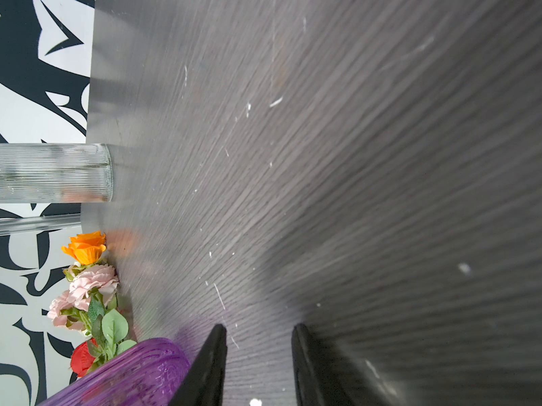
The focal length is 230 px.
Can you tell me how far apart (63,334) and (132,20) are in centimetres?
82.2

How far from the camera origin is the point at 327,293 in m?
0.085

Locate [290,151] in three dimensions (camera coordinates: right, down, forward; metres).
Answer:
(0.008, -0.020, 0.092)

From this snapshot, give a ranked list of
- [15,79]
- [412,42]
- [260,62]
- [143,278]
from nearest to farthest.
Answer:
[412,42] < [260,62] < [143,278] < [15,79]

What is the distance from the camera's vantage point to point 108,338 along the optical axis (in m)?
0.321

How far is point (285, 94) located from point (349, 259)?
0.211 ft

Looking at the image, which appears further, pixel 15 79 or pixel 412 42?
pixel 15 79

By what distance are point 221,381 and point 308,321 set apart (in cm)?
3.8

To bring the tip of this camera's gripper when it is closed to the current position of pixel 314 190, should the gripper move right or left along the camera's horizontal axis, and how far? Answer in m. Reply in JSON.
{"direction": "right", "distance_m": 0.020}

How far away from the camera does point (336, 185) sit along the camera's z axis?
0.260 feet

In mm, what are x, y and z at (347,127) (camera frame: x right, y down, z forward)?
(25, -23, 75)

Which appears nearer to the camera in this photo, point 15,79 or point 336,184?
point 336,184

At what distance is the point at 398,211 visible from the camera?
0.217ft

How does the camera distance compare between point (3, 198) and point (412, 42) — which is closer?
point (412, 42)

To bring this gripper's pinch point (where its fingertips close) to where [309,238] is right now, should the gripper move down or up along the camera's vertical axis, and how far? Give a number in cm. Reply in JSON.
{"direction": "up", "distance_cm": 3.8}

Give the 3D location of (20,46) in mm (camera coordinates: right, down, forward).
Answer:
(-405, -239, 357)

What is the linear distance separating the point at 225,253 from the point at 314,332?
2.54 inches

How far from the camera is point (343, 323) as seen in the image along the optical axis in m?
0.081

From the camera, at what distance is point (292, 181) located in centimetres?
9.3

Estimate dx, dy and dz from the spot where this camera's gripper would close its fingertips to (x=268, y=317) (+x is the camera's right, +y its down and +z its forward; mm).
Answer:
(2, 1, 16)

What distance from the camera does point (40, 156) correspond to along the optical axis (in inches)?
11.65

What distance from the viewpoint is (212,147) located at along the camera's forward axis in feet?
0.440

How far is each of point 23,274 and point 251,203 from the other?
0.925 metres

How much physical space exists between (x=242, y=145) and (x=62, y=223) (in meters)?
0.924

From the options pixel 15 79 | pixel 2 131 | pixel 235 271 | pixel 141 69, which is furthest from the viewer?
pixel 2 131

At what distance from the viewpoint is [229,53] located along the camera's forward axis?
0.115m

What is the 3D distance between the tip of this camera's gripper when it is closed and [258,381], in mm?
46
